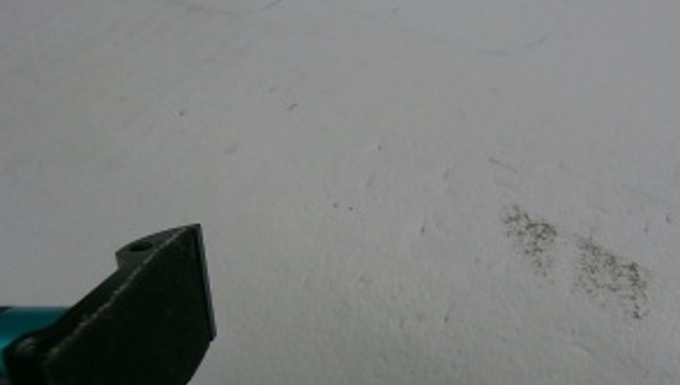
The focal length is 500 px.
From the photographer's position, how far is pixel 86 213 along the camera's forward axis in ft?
0.585

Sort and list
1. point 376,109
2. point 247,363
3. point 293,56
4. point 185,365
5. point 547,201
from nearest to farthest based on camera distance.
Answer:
point 185,365 → point 247,363 → point 547,201 → point 376,109 → point 293,56

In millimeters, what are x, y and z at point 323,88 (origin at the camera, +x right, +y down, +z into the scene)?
(-6, -44, 217)

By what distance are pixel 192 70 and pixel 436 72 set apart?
0.107 m

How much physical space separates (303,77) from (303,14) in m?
0.050

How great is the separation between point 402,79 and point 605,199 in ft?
0.320

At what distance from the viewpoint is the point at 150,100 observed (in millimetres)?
217

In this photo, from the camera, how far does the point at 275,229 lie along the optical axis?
16.9cm

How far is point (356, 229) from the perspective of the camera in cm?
16.7

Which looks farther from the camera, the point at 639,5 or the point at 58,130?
the point at 639,5

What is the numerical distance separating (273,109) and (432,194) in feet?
0.251

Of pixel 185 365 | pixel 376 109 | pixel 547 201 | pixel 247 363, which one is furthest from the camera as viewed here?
pixel 376 109

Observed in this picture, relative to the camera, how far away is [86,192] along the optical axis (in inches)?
7.27

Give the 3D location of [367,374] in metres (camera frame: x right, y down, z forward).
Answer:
(0.008, 0.050, 0.135)

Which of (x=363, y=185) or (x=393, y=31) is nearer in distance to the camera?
(x=363, y=185)

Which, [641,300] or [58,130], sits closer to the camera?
[641,300]

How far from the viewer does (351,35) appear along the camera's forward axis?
24.2cm

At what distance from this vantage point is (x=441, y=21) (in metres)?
0.248

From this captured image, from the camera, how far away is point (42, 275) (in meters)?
0.162

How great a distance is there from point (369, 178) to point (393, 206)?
1.5cm

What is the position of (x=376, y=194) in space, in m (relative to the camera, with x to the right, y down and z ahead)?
(0.013, 0.001, 0.176)

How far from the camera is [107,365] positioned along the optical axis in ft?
0.217

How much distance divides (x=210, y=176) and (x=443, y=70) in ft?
0.360
